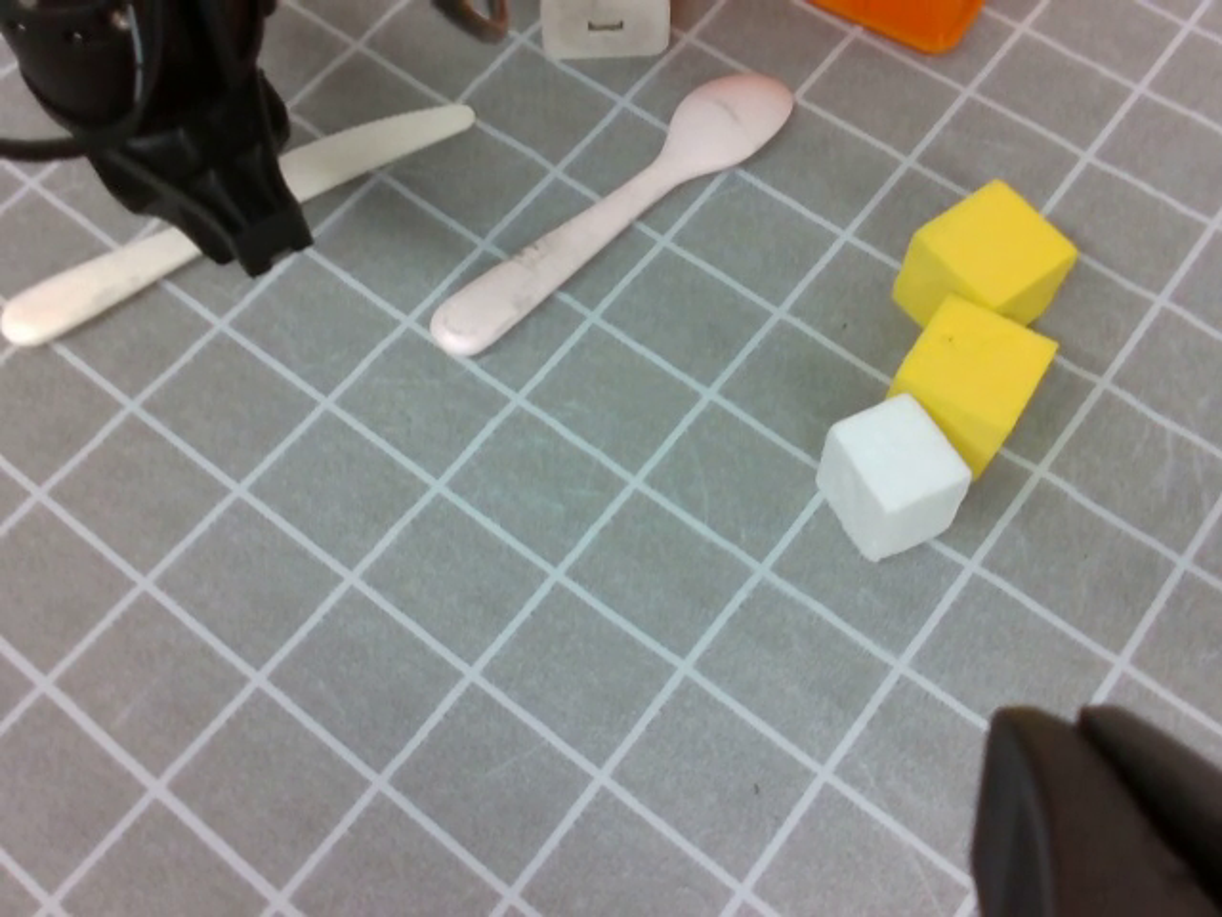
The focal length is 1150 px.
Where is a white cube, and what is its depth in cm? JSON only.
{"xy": [892, 478], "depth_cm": 33.1}
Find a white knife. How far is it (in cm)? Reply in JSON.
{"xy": [79, 295], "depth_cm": 39.5}
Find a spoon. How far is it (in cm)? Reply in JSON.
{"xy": [732, 115], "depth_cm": 42.0}
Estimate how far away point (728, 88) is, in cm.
42.4
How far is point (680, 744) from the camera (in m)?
0.34
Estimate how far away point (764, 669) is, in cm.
34.6
